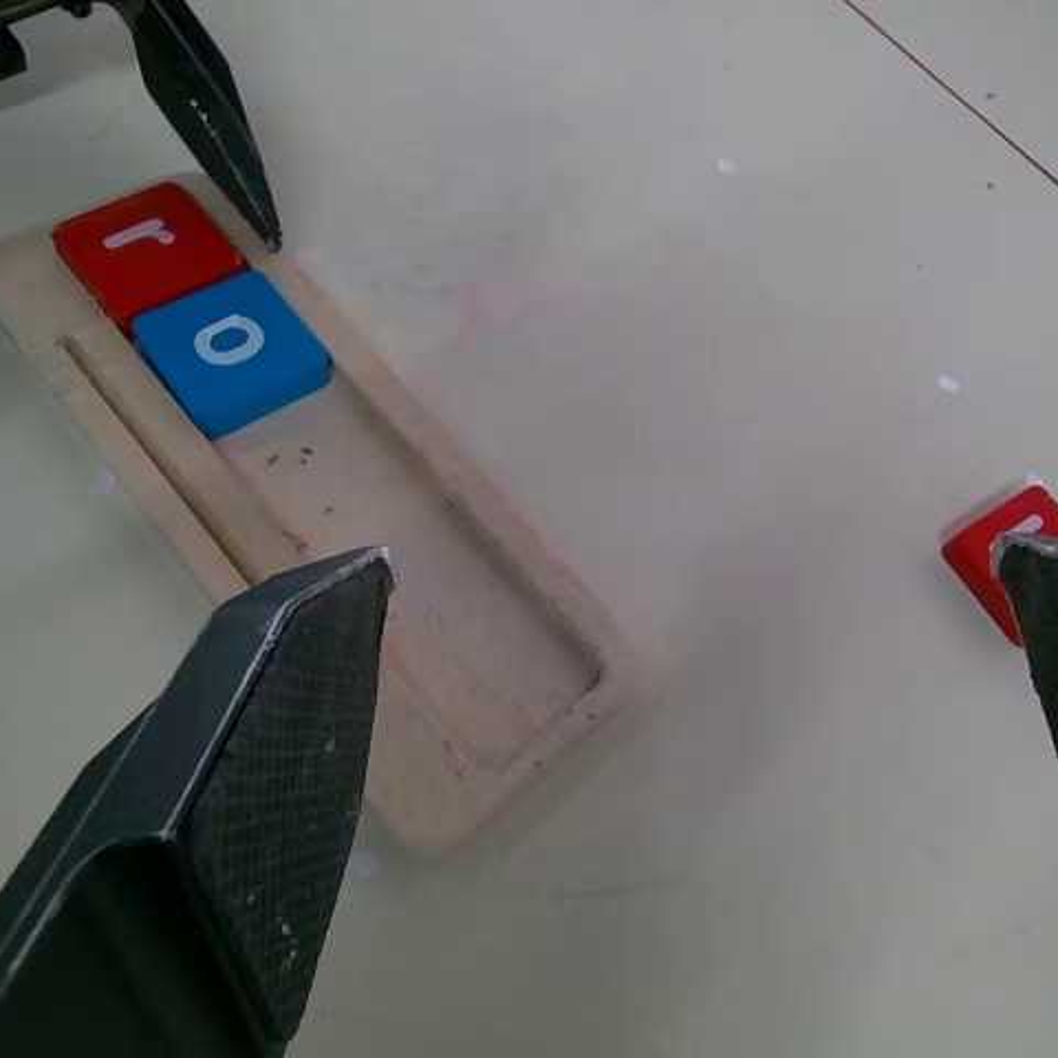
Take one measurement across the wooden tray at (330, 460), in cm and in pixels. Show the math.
Physical size ≈ 5.8 cm
Opposite edges: (193, 568), (413, 397)
Size in pixels = √((413 - 193)² + (568 - 397)²) = 279 px
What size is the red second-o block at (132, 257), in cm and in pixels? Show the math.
Physical size ≈ 3.2 cm
Opposite edges: (84, 283), (209, 216)
Size in pixels = √((209 - 84)² + (283 - 216)²) = 142 px
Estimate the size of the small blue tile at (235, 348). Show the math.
Physical size ≈ 3.2 cm
Opposite edges: (166, 383), (298, 317)
Size in pixels = √((298 - 166)² + (383 - 317)²) = 148 px
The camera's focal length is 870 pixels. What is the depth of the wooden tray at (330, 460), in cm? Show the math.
Distance from the camera = focal length × physical size / size in pixels = 870 × 5.8 / 279 = 18.1 cm
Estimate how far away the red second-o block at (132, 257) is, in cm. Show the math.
Distance from the camera = focal length × physical size / size in pixels = 870 × 3.2 / 142 = 19.6 cm
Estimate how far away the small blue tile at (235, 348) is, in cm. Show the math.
Distance from the camera = focal length × physical size / size in pixels = 870 × 3.2 / 148 = 18.8 cm
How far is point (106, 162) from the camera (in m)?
0.21
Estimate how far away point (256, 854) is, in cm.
6.4
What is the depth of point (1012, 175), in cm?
26.6
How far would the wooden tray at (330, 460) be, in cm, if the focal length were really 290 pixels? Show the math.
Distance from the camera = focal length × physical size / size in pixels = 290 × 5.8 / 279 = 6.0 cm
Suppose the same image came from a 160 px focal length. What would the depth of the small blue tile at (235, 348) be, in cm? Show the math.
Distance from the camera = focal length × physical size / size in pixels = 160 × 3.2 / 148 = 3.5 cm
